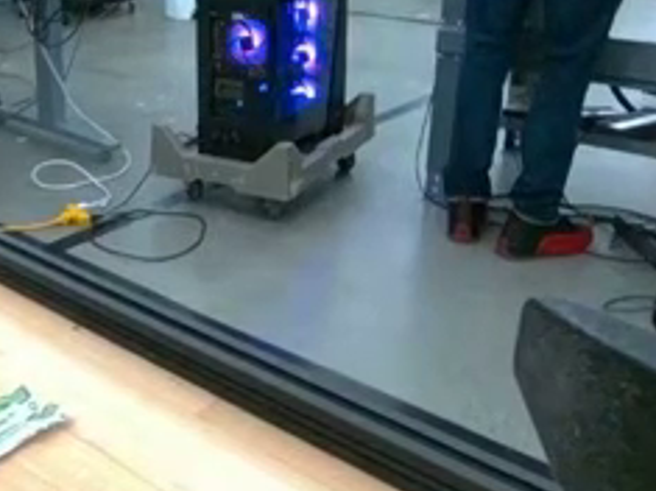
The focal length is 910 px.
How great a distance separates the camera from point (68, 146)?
2.867 metres

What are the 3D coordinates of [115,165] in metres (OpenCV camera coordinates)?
(-0.658, -0.244, 2.736)

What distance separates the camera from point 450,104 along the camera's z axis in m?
2.439

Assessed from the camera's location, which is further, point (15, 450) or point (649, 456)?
point (15, 450)

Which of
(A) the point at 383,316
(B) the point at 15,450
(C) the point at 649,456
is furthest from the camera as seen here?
(A) the point at 383,316

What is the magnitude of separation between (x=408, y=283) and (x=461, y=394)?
17.01 inches

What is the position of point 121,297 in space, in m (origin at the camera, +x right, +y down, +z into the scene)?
(-0.110, 0.028, 0.475)

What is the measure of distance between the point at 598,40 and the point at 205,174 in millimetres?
1033

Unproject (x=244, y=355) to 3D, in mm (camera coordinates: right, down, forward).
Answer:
(-41, 52, 430)

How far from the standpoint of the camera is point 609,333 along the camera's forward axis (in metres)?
0.101

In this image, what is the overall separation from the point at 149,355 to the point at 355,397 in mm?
107

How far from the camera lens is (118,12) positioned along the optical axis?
4232 mm

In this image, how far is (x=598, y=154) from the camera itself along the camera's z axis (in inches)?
115.43

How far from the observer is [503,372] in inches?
72.58

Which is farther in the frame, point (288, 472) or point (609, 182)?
point (609, 182)

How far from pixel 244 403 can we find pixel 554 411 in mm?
322

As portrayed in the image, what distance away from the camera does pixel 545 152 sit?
7.211 feet

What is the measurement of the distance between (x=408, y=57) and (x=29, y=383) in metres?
3.714

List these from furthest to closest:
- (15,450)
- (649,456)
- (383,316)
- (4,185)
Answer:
(4,185), (383,316), (15,450), (649,456)

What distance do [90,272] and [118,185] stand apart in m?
2.154

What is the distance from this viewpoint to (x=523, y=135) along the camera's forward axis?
2242 millimetres

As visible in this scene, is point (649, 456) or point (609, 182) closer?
point (649, 456)

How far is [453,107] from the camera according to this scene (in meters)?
2.376
